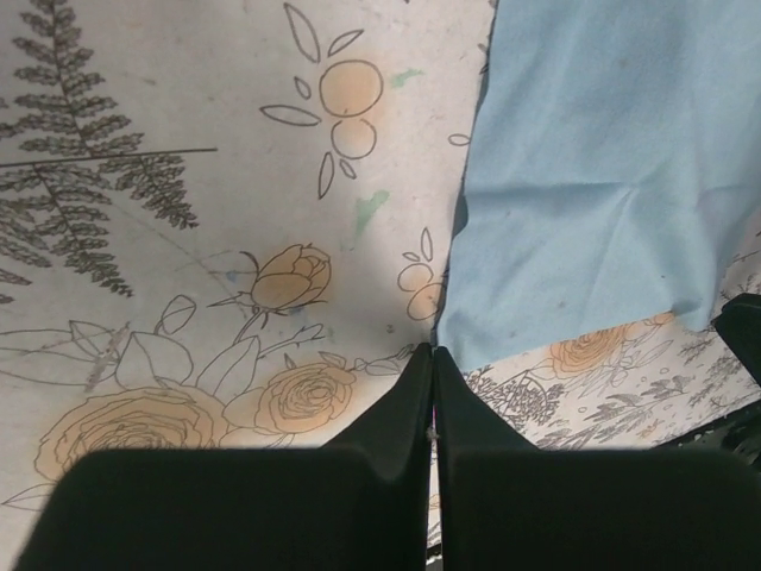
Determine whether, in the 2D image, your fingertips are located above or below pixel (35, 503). Above
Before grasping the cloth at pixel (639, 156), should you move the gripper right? Yes
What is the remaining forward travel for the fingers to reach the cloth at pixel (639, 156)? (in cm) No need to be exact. ~4 centimeters
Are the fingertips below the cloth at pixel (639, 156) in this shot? Yes
